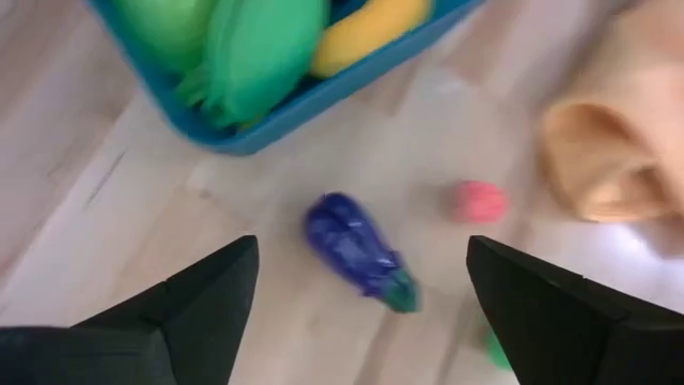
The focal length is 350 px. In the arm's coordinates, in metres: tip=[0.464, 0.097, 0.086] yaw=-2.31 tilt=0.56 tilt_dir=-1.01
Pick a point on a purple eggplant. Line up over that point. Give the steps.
Purple eggplant: pixel (355, 251)
Where the gripper would land: (341, 251)
Error right in the image ~ 0.007 m
Error up in the image ~ 0.000 m
Image right, in the arm's axes = (cos(yaw), sin(yaw)) = (cos(-2.31), sin(-2.31)) = (-0.674, -0.739)
Image up, in the arm's axes = (-sin(yaw), cos(yaw)) = (0.739, -0.674)
Move = error right * image right + error up * image up = 0.007 * (-0.674, -0.739) + 0.000 * (0.739, -0.674) = (-0.005, -0.005) m
Goal = tip + move = (0.464, 0.097) + (-0.005, -0.005) = (0.459, 0.092) m
Distance to move = sqrt((-0.005)**2 + (-0.005)**2) = 0.007 m
Lined up before moving (within 0.02 m)? 0.007 < 0.02, so yes
